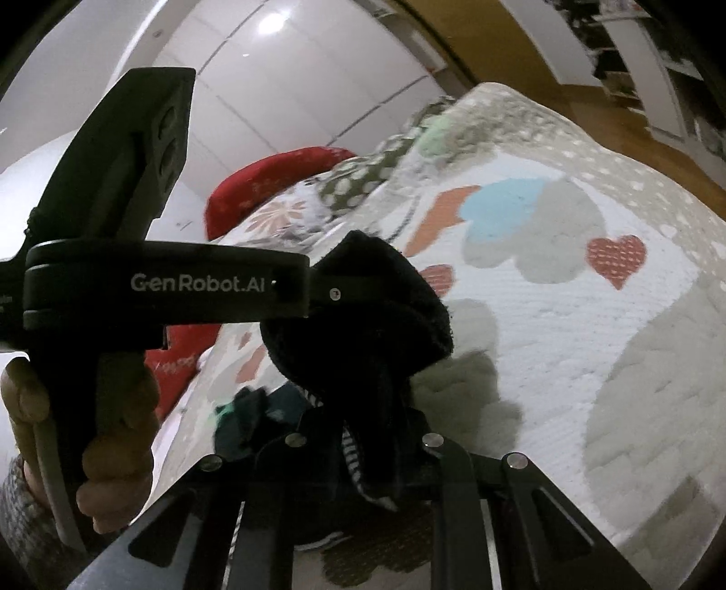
the surface at [561, 460] or the surface at [364, 159] in front = the surface at [561, 460]
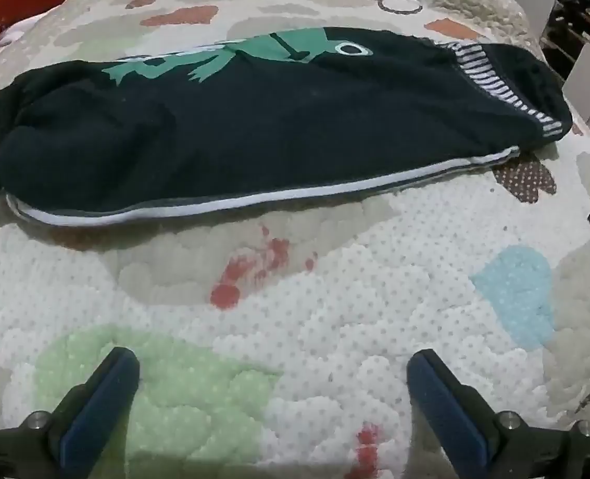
the surface at [77, 301] or the surface at [182, 127] in front = the surface at [77, 301]
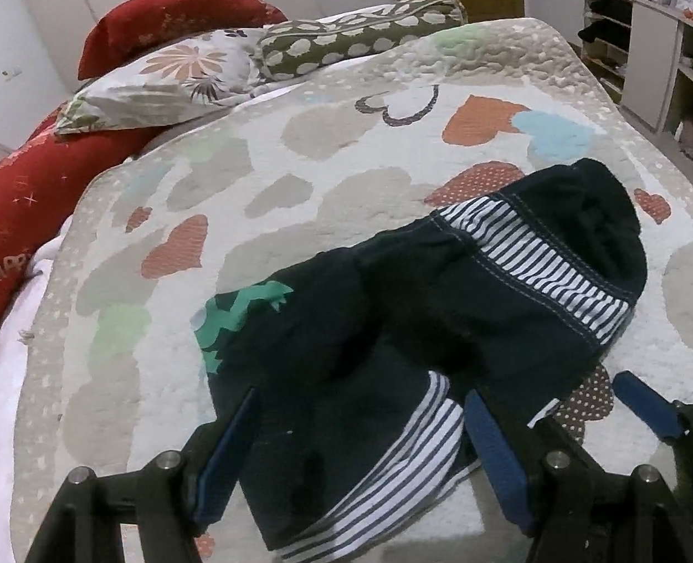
the surface at [290, 12] or the surface at [567, 268] in front = the surface at [567, 268]
